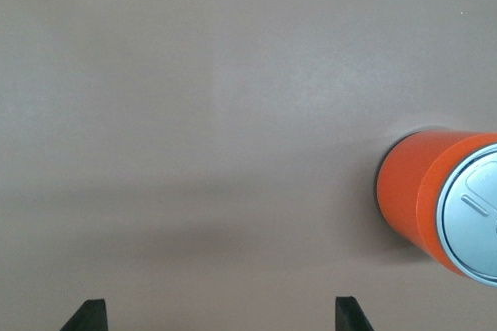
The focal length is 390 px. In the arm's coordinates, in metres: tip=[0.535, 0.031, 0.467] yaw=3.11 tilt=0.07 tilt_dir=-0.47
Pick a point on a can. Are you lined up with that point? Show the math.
Can: pixel (477, 198)
Where the gripper would land: (257, 174)
Error right in the image ≈ 0.246 m
Error up in the image ≈ -0.003 m
Image right, in the arm's axes = (cos(yaw), sin(yaw)) = (cos(3.11), sin(3.11)) = (-1.000, 0.032)
Image up, in the arm's axes = (-sin(yaw), cos(yaw)) = (-0.032, -1.000)
Move = error right × image right + error up × image up = 0.246 × (-1.000, 0.032) + (-0.003) × (-0.032, -1.000) = (-0.246, 0.011) m
Target = tip + move = (0.535, 0.031) + (-0.246, 0.011) = (0.289, 0.042) m
Length of the move = √((-0.246)² + 0.011²) = 0.246 m
Lined up (within 0.02 m)? 0.246 ≥ 0.02, so no
